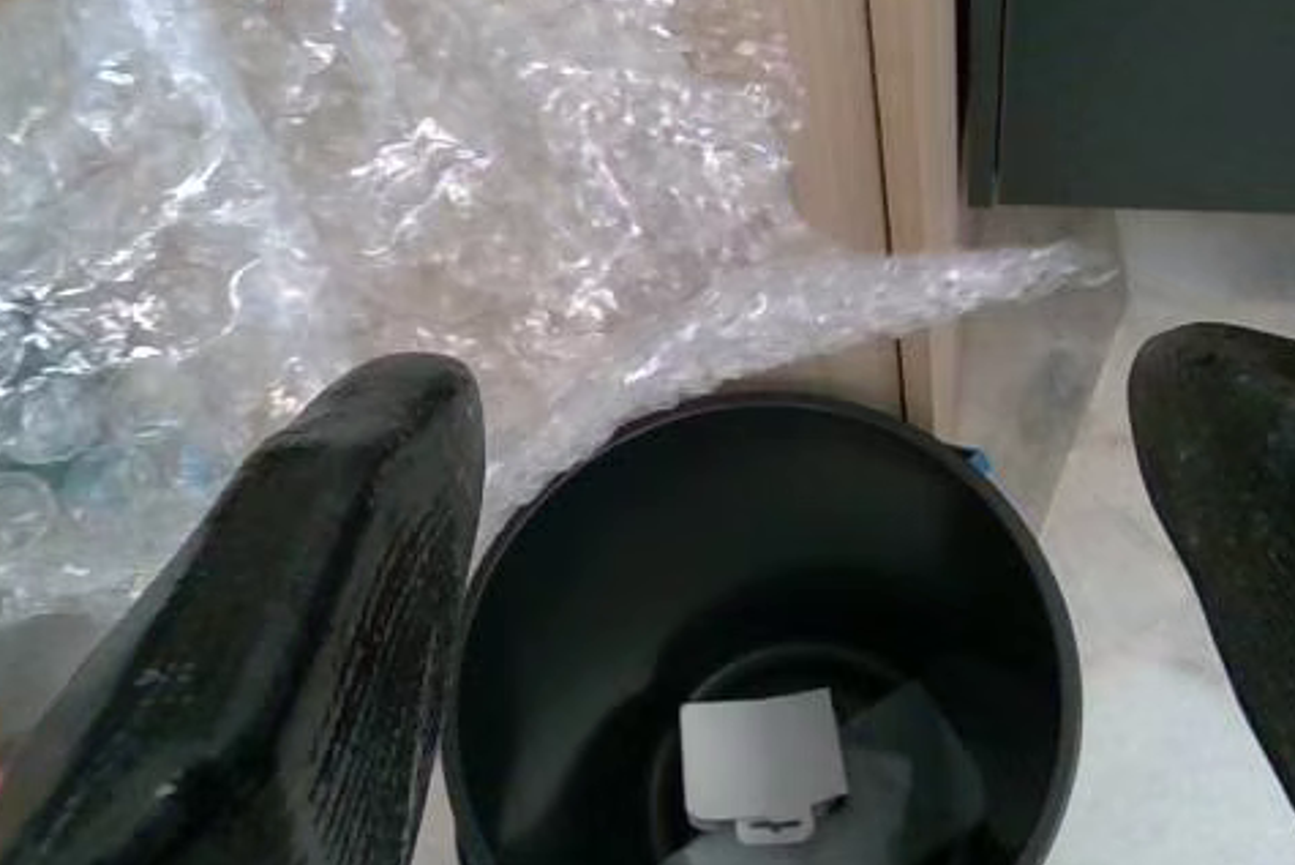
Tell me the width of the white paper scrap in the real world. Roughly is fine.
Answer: 10 centimetres.
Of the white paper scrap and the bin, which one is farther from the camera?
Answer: The white paper scrap.
